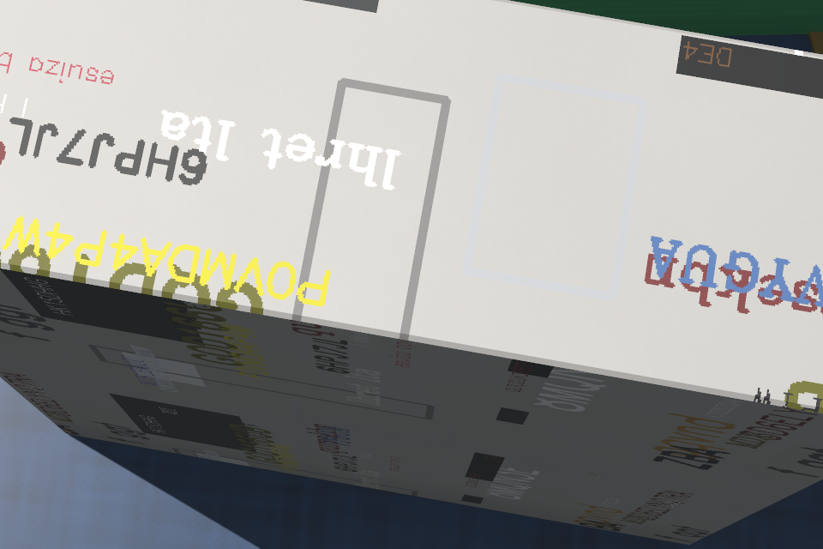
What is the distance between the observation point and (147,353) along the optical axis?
0.351 m

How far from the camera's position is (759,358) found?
0.959ft

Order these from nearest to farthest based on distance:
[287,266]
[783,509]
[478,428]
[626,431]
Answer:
1. [287,266]
2. [626,431]
3. [478,428]
4. [783,509]

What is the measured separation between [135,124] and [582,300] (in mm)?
77

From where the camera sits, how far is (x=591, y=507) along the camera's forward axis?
46.2cm

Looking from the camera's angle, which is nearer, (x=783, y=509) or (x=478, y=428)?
(x=478, y=428)

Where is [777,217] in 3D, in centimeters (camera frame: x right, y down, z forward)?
(5.8, -0.9, 29.7)

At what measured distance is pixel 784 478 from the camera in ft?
1.187

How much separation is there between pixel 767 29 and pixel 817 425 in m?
0.255

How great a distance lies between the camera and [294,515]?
0.507m

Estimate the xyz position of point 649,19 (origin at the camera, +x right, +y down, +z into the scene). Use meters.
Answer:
(0.067, -0.072, 0.525)

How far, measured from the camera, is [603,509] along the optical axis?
0.462m

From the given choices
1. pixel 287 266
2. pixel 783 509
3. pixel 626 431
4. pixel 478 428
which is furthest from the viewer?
pixel 783 509

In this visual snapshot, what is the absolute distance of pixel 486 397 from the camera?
332 millimetres

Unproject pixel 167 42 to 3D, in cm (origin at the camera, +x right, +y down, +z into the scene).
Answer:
(-3.9, -3.8, 30.2)

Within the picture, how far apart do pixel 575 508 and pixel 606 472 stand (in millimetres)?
75

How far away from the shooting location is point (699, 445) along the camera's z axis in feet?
1.121

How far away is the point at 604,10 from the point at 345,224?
24.0 centimetres

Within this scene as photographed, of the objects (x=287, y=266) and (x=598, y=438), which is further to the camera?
(x=598, y=438)

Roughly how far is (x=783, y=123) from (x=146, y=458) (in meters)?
0.258

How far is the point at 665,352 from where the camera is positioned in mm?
292

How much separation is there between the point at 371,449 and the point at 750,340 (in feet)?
0.498
